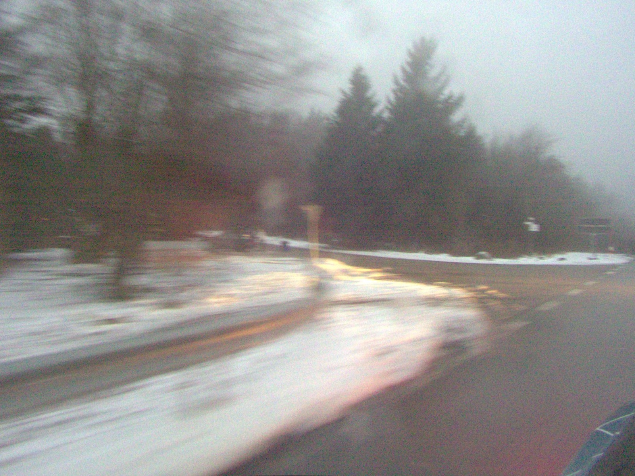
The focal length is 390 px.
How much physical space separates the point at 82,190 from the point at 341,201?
1325 inches

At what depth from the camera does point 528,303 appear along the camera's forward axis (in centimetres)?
875

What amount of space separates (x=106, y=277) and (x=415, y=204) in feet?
110

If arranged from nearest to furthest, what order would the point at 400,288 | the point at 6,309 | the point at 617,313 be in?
the point at 6,309 < the point at 617,313 < the point at 400,288

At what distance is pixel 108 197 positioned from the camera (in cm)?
687

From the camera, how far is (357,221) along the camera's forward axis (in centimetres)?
4094

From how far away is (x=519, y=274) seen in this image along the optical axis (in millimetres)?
15203

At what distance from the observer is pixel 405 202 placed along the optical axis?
4214 centimetres

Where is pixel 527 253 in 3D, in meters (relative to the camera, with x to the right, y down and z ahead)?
(15.34, 1.08, 29.91)

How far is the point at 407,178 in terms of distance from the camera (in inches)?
1578

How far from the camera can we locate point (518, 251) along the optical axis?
2885cm

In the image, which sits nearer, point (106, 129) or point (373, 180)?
point (106, 129)

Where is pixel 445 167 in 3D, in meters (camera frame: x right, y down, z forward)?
(12.33, -6.53, 39.01)

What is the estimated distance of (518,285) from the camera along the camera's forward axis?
11.7 m

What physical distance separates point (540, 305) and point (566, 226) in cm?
6701

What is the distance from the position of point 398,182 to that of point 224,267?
28.1 meters

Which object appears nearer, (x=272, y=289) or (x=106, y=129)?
(x=106, y=129)

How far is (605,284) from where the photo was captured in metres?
12.4

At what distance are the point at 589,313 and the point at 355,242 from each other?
109ft

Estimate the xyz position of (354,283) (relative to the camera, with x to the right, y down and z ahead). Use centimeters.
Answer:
(101, 122, 1099)

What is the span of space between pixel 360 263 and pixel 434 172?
70.4ft

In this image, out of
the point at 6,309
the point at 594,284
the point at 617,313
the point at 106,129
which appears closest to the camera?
the point at 106,129

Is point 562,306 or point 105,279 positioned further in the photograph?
point 562,306
